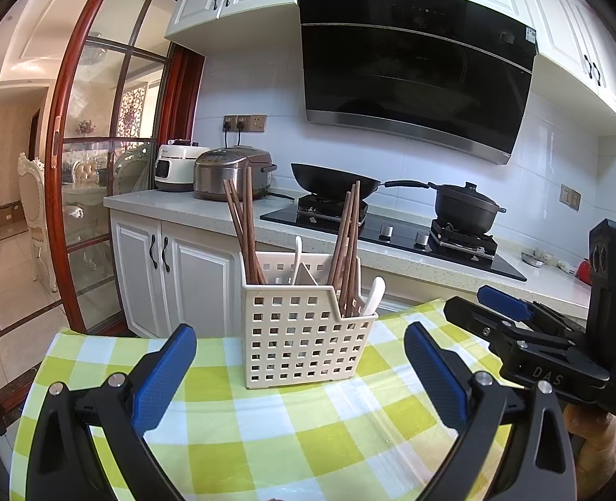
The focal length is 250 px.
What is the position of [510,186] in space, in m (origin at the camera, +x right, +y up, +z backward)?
(0.947, 0.303, -0.880)

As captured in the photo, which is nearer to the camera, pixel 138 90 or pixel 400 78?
pixel 400 78

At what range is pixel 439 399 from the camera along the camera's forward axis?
0.230 feet

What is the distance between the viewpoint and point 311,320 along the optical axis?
0.808 feet

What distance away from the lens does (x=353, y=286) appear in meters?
0.315

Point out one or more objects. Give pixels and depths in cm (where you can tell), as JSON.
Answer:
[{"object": "wok", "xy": [334, 184], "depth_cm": 74.8}, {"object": "green-and-white checked tablecloth", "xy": [302, 433], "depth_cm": 21.8}, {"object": "red-framed glass door", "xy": [92, 182]}, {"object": "black pot", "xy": [464, 207], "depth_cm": 65.9}, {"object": "rice cooker", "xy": [232, 178]}, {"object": "kitchen counter", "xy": [203, 211], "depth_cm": 73.2}]

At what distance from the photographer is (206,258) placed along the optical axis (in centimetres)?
73.7

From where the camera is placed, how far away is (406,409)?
257mm

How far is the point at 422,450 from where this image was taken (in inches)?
7.66

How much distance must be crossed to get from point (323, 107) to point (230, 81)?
622 millimetres

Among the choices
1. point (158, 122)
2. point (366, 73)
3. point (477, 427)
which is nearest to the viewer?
point (477, 427)

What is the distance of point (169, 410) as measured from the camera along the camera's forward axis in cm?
20.7

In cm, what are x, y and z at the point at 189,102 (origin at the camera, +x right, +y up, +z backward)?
(-67.7, 86.3, -117.4)

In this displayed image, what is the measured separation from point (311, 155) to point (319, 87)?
332mm

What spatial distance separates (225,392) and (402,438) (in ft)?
0.702

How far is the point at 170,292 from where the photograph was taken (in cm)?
84.1

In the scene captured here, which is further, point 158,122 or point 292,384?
point 158,122

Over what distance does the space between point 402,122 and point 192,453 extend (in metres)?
1.109
